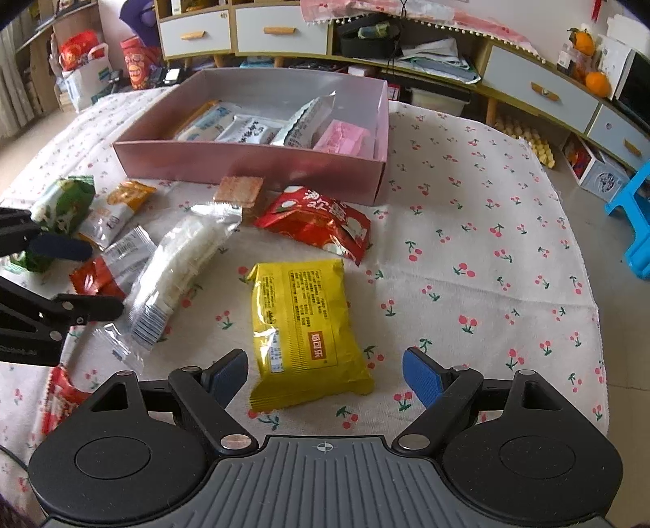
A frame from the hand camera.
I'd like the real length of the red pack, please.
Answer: 2.9 in.
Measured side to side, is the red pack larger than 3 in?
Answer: No.
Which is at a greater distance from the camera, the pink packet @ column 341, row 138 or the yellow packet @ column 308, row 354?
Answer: The pink packet.
